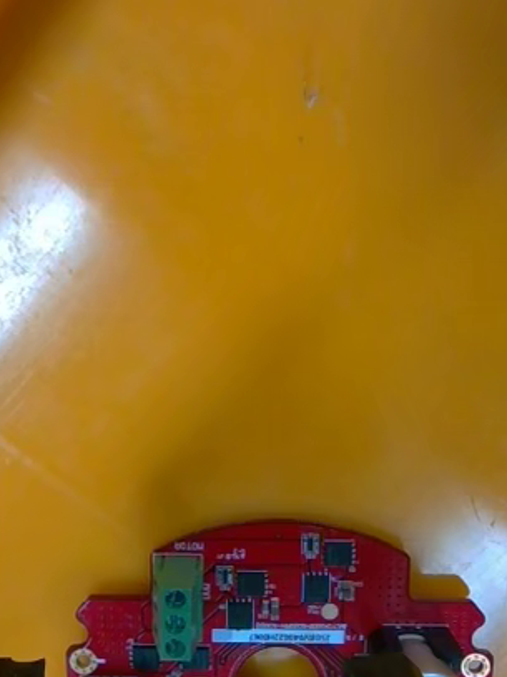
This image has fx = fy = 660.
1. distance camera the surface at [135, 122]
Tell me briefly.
115 millimeters or so.
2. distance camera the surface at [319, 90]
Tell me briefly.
115 millimeters or so.
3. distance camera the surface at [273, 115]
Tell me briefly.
116 millimeters or so.
